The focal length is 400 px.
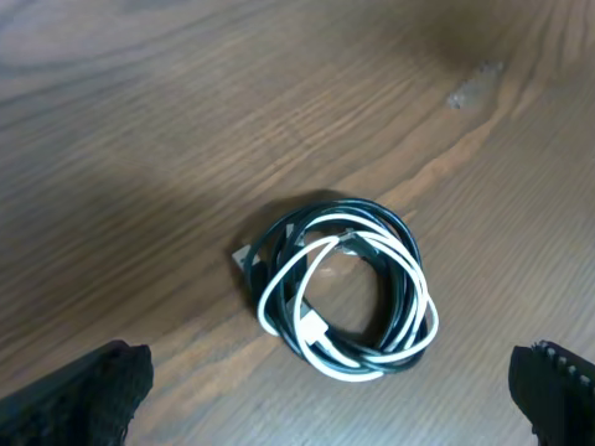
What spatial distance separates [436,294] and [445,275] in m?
0.015

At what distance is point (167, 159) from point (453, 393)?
0.230 meters

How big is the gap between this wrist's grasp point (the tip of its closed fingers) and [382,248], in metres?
0.146

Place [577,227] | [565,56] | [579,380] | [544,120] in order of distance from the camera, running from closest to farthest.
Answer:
1. [579,380]
2. [577,227]
3. [544,120]
4. [565,56]

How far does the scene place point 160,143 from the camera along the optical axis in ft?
0.863

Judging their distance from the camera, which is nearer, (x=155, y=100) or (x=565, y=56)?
(x=155, y=100)

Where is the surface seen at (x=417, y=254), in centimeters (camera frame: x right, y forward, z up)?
(7.5, 24.5, -2.0)

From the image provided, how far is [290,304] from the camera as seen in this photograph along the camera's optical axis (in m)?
0.219

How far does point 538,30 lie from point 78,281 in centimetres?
45.1

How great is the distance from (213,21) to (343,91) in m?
0.109

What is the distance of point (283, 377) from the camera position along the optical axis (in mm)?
227

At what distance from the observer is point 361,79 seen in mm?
313

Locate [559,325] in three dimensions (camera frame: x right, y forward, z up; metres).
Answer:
(0.188, 0.271, -0.074)

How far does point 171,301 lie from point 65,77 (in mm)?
159

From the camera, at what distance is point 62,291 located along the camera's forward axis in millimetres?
223

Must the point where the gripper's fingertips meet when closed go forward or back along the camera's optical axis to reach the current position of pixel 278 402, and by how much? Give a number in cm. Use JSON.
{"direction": "forward", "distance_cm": 12.8}

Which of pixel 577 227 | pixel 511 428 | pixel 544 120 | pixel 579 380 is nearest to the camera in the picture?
pixel 579 380

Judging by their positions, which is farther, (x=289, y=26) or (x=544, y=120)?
(x=544, y=120)

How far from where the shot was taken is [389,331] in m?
0.230

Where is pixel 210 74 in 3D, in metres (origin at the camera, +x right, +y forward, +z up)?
(-0.060, 0.288, 0.104)

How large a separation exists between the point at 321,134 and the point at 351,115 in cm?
3.0

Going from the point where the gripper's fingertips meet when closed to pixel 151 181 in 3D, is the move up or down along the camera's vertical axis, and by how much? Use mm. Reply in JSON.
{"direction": "up", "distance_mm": 59}

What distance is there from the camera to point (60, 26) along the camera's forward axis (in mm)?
278

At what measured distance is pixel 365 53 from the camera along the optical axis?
32.4 centimetres

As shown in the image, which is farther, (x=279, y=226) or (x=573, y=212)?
(x=573, y=212)

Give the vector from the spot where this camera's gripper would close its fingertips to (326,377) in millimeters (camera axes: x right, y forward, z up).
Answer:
(9, 136, -55)

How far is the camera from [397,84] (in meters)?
0.319
